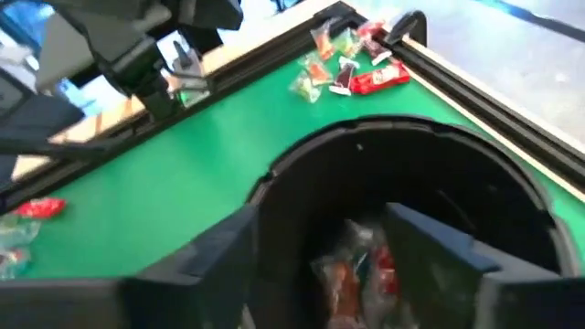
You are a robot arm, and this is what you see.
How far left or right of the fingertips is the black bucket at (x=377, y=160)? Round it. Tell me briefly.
5 cm to the right, roughly.
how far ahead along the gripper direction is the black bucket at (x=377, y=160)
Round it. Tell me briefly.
Roughly 13 cm.
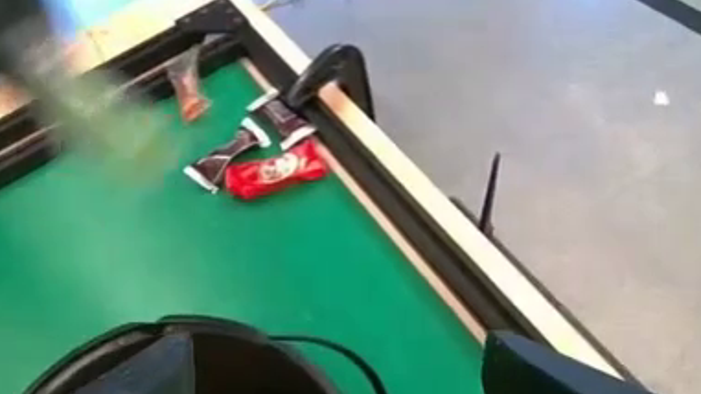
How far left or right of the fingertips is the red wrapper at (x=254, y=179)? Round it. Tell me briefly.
4 cm to the left, roughly.
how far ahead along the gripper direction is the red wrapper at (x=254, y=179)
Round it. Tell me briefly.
Roughly 37 cm.
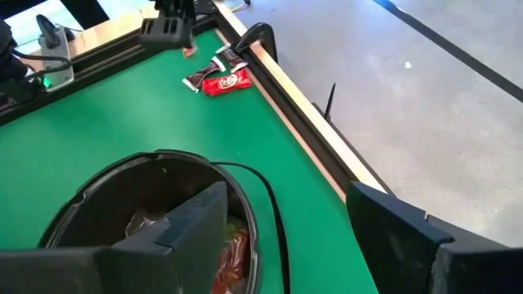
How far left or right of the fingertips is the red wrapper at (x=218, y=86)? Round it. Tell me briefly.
9 cm to the left, roughly.
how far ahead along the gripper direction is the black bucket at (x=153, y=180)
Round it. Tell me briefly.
Roughly 14 cm.
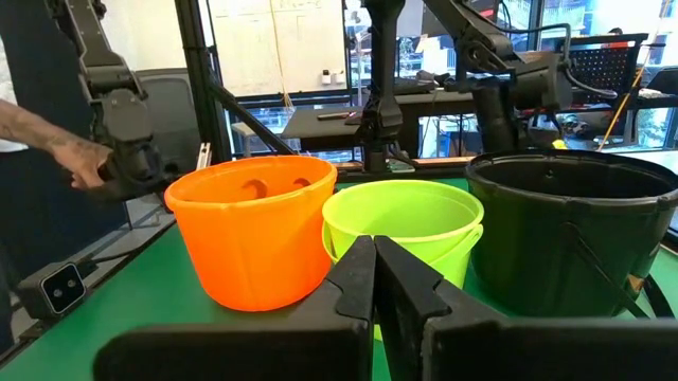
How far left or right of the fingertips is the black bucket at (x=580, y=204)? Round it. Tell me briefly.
16 cm to the right, roughly.
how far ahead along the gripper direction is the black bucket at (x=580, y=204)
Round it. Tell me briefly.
Roughly 14 cm.
